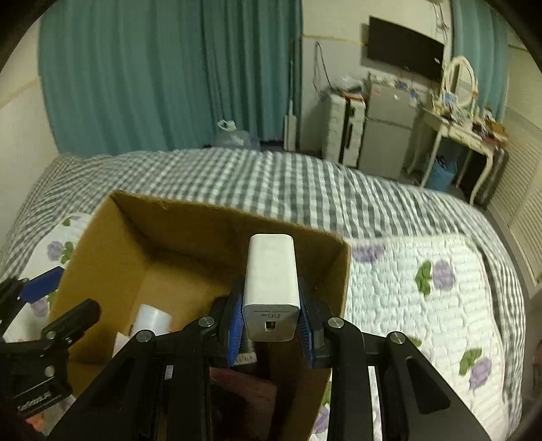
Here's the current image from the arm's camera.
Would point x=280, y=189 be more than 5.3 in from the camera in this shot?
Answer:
Yes
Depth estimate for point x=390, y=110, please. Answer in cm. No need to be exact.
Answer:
Its depth is about 119 cm.
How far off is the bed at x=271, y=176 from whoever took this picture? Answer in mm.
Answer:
Roughly 326 mm from the viewpoint.
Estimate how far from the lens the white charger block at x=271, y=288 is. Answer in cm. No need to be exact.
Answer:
Its depth is about 10 cm.
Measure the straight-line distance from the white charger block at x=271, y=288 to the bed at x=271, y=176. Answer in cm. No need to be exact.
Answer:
About 25 cm apart.
